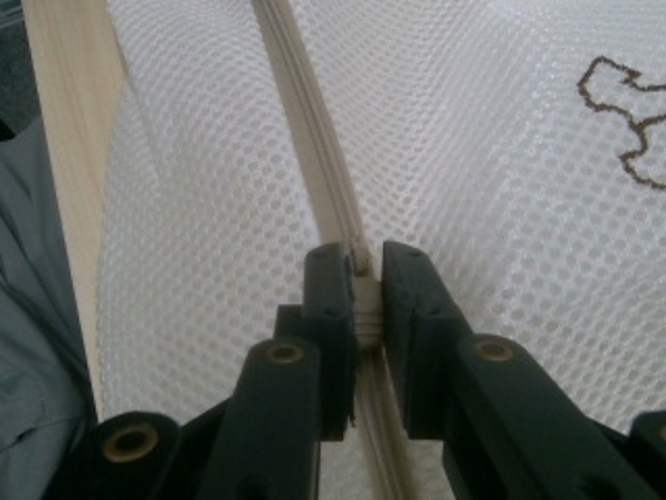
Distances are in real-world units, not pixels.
Point (521, 232) from point (631, 188), distance?
Answer: 2.7 cm
How much extra distance from the camera does point (5, 55) have compared with point (500, 132)?
Answer: 105.7 cm
Which has more distance from the camera: point (46, 194) or point (664, 353)?
Answer: Point (46, 194)
